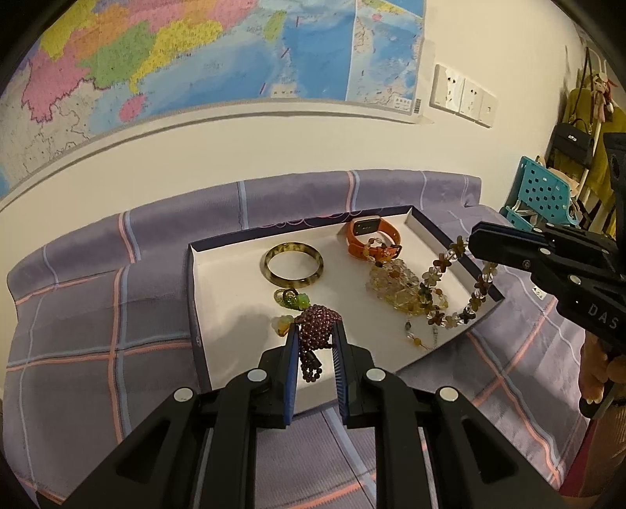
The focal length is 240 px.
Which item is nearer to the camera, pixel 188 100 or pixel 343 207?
pixel 188 100

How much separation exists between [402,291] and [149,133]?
0.344 meters

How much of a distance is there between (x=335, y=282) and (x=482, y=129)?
1.791 ft

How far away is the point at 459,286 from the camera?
256mm

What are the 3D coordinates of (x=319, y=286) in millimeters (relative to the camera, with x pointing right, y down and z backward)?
(6, 16, -239)

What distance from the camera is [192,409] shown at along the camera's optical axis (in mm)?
60

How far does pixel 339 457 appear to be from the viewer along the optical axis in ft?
0.427

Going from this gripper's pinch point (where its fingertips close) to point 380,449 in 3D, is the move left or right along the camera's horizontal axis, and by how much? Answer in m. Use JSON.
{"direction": "right", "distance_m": 0.019}

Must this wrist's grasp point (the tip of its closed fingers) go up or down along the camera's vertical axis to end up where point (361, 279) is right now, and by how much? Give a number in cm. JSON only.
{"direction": "up", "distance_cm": 2.5}

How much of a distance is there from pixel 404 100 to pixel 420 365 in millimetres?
385

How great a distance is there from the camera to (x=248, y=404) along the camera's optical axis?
0.215 feet

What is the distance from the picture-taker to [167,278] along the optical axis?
225 mm

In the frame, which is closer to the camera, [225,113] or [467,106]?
[225,113]

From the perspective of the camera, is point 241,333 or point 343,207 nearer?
point 241,333

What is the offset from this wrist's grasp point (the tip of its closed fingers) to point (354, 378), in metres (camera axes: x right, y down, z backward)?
(0.015, 0.004, 0.051)

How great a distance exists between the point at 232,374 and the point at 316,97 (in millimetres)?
331

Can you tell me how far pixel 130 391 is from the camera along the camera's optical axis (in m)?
0.137

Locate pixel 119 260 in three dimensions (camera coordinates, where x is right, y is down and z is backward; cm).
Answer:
(-27.3, -1.4, -25.5)

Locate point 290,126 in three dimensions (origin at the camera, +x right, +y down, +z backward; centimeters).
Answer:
(-3.1, -19.3, -27.9)

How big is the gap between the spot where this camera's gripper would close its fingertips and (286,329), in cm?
7.0

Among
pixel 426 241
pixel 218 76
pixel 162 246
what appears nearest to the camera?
pixel 218 76

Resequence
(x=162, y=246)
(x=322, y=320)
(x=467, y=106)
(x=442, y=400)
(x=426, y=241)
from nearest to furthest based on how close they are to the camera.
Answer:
(x=442, y=400), (x=322, y=320), (x=162, y=246), (x=426, y=241), (x=467, y=106)

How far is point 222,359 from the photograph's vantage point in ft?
0.577

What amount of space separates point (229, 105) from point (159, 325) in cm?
25.7

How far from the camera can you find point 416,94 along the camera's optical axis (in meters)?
0.297

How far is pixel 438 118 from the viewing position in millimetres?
345

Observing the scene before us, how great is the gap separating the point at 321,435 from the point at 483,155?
68.8 cm
